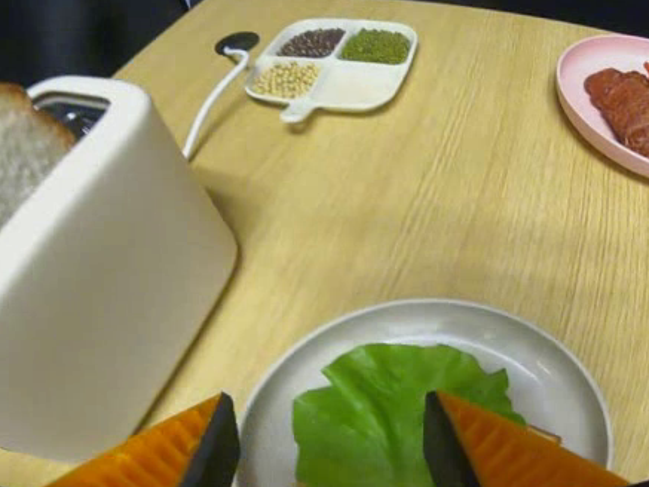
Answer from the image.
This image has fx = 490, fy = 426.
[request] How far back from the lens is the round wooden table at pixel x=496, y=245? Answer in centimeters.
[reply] 32.2 cm
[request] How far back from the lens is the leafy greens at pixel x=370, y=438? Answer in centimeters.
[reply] 23.2 cm
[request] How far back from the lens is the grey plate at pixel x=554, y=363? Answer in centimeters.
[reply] 24.0 cm
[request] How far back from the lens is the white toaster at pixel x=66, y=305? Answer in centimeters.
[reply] 18.8 cm
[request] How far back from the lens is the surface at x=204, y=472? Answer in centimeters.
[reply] 10.1 cm
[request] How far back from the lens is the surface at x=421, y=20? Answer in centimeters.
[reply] 51.4 cm
